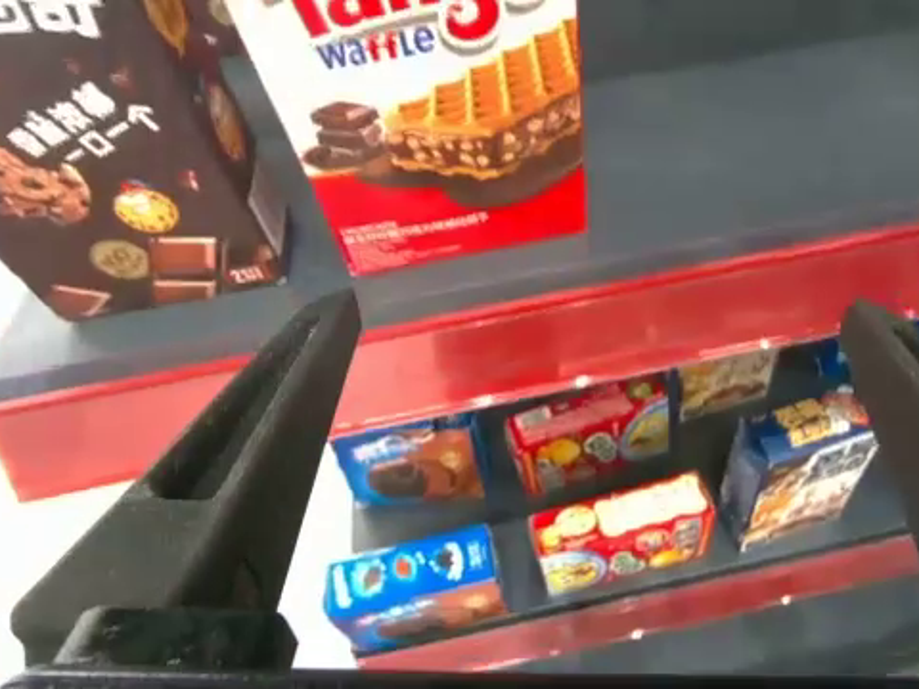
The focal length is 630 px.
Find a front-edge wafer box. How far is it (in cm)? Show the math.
Location: (424, 87)
Edge pixels: (289, 137), (579, 126)
Apparent span = sqrt((579 - 289)^2 + (137 - 126)^2) = 290 px
True span: about 8.4 cm
Depth = focal length * true span / apparent span = 630 * 8.4 / 290 = 18.2 cm
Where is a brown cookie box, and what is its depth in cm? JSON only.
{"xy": [96, 180], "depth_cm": 17.8}
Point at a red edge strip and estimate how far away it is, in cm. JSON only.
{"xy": [747, 592], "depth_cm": 50.6}
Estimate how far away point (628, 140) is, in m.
0.239
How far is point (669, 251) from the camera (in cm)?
20.9
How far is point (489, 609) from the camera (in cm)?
46.3
